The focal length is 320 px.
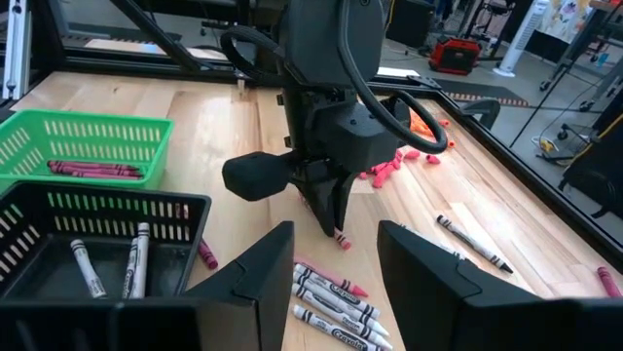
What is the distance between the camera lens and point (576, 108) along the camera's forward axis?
10.597 feet

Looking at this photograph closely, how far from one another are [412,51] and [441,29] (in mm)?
489

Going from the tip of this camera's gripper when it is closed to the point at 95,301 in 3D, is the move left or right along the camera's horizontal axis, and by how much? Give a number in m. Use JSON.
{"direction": "left", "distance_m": 0.034}

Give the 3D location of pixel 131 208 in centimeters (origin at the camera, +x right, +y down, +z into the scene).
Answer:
(-15.3, 2.7, 26.8)

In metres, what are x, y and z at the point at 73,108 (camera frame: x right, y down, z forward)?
(-0.338, -0.097, 0.444)

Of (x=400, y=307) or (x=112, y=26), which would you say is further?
(x=112, y=26)

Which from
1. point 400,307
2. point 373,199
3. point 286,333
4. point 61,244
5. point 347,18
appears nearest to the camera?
point 400,307

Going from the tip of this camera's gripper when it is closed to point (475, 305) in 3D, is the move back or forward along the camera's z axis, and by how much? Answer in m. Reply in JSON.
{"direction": "back", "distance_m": 0.054}

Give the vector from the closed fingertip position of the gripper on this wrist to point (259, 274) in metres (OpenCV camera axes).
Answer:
(-0.021, 0.002, -0.042)

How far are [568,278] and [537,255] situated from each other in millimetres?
33

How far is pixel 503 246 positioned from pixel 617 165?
2181 millimetres

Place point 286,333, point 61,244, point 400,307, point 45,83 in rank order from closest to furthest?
point 400,307
point 286,333
point 61,244
point 45,83

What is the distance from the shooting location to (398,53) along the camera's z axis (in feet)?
12.841

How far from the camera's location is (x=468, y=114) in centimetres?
60.3

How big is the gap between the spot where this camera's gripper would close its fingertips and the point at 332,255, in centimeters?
20.9

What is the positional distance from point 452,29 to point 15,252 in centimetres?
478.8

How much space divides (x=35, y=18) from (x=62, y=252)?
422mm

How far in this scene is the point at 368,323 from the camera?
25.3 centimetres

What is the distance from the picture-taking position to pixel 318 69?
18.7 cm

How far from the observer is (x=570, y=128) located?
8.977 feet

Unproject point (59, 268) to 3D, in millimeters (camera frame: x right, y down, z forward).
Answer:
(-202, 74, 252)

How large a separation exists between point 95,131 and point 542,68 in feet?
18.228

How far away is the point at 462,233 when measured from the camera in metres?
0.355

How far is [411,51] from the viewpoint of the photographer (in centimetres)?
405.0

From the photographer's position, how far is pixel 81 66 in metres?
0.536

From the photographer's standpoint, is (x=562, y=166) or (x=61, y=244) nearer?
(x=61, y=244)

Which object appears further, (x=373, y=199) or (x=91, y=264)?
(x=373, y=199)
